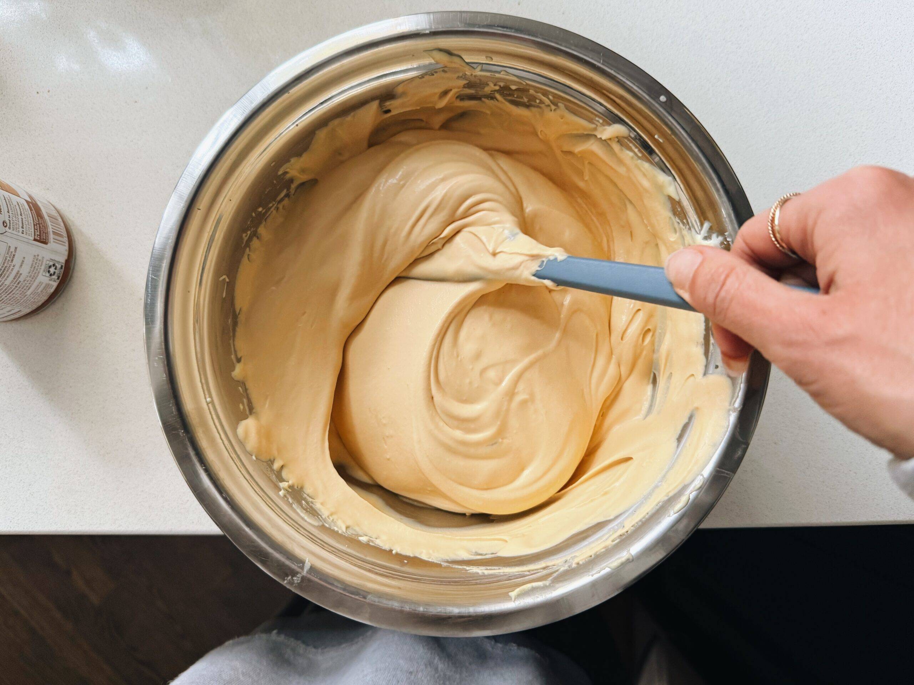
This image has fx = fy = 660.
For a 200 millimetres opening, is the stainless steel mixing bowl at pixel [209, 322] narrow enough? Return a boolean. -> False
how long the gold ring at pixel [777, 227] is? -> 20 millimetres.
Estimate depth: the gold ring at pixel [777, 227]. -> 252 millimetres.
How far back from the lens is the blue silicone spatula at pixel [619, 279]? -> 277 millimetres.
